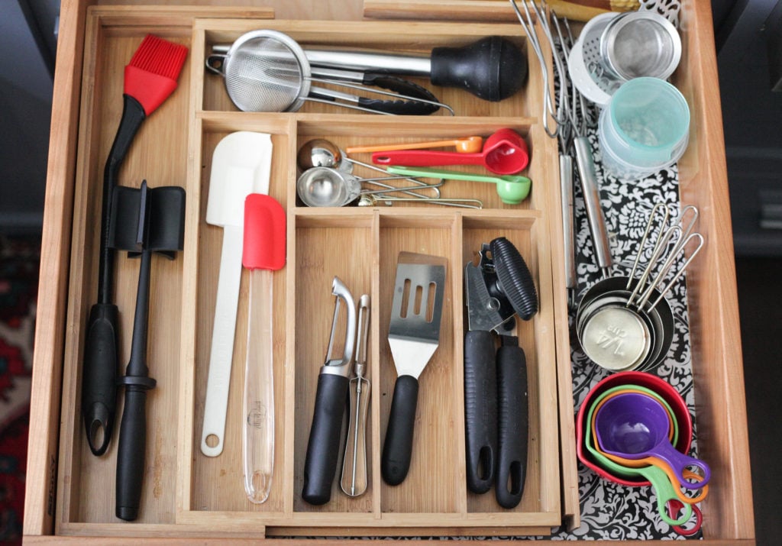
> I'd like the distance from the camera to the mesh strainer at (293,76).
95.5 cm or so.
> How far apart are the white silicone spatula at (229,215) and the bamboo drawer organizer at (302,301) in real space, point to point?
Just about 8.3 cm.
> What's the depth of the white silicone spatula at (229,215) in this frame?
It's 93.1 cm away.
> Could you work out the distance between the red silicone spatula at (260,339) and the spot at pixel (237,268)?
I get 5.5 cm.
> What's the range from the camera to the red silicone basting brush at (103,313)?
Roughly 90.0 cm from the viewpoint.
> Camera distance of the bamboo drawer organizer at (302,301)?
Close to 93.0 cm.
